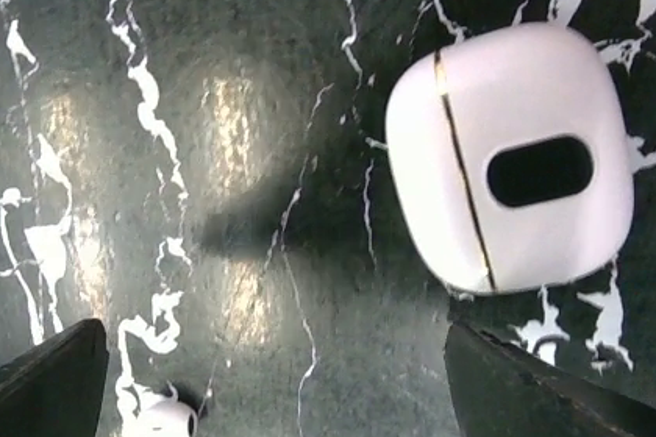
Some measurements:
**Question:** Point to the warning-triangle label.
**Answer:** Not in view

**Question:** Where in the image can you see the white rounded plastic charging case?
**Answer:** 511,159

